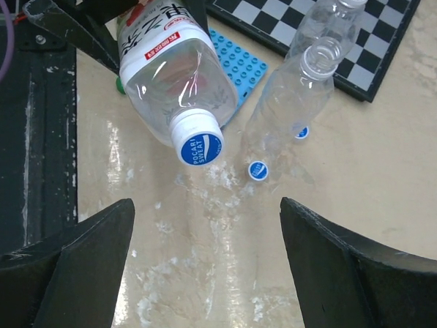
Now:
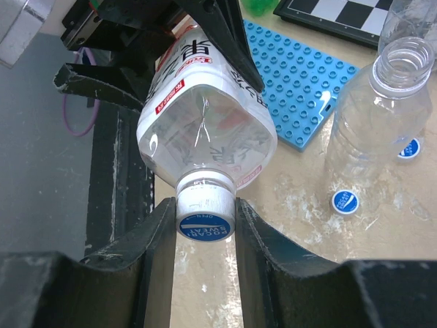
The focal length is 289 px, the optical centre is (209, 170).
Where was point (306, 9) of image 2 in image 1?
[228, 9]
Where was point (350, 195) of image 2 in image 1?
[262, 165]
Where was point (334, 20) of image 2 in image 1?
[250, 23]
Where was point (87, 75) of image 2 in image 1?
[65, 11]
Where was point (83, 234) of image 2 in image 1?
out of view
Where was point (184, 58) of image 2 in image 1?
[169, 16]
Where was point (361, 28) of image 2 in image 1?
[270, 35]
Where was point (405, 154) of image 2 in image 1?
[300, 136]
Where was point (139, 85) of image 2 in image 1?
[104, 36]
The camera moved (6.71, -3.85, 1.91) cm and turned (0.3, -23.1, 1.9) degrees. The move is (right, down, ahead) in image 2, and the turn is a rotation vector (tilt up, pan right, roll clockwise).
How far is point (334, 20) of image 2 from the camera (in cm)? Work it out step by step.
Same point in image 1: (250, 23)
Lens distortion: small
Without the rotation = (250, 23) rotated by (-0.3, 23.1, -1.9) degrees = (377, -1)
Parallax in x = 377 − 334 = 43 px
Pixels from centre = 377 − 209 = 168 px
Depth = (focal length × move right − pixels from centre × move ahead) / parallax = (289 × 6.71 − 168 × 1.91) / 43 = (1939.19 − 320.88) / 43 = 1618.31 / 43 = 37.6 cm
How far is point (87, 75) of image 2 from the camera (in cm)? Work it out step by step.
Same point in image 1: (65, 11)
Lens distortion: small
Without the rotation = (65, 11) rotated by (-0.3, 23.1, -1.9) degrees = (188, 32)
Parallax in x = 188 − 87 = 101 px
Pixels from centre = 188 − 209 = -21 px
Depth = (focal length × move right − pixels from centre × move ahead) / parallax = (289 × 6.71 − (-21) × 1.91) / 101 = (1939.19 − (-40.11)) / 101 = 1979.3 / 101 = 19.6 cm
